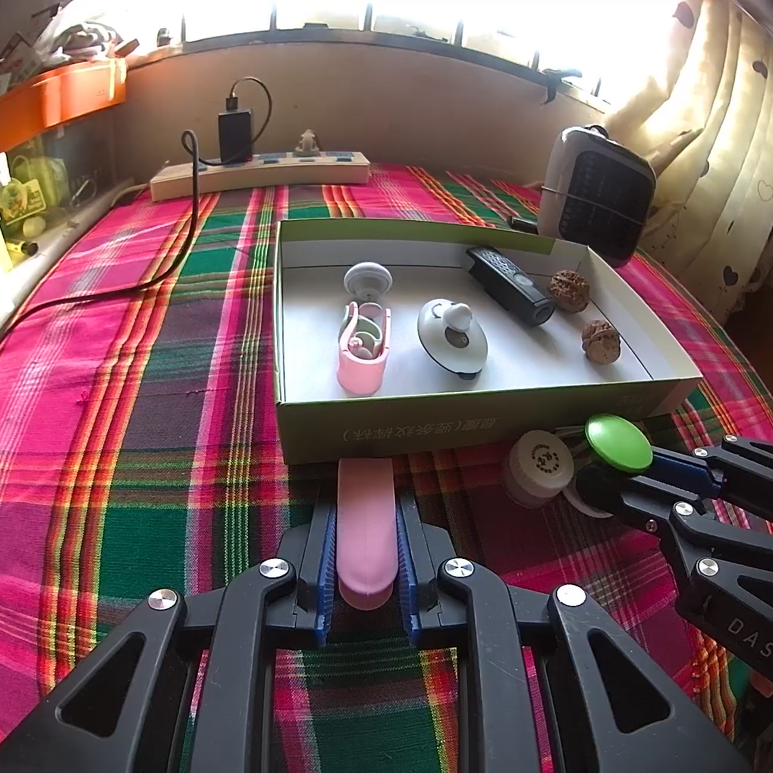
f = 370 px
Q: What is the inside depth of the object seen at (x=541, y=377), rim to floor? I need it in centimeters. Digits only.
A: 4
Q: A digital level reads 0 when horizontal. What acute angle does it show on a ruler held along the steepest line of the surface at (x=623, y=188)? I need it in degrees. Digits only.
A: 83
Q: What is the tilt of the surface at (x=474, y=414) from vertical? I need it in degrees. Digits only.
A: 0
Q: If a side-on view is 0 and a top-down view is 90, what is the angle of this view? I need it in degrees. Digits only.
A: 47
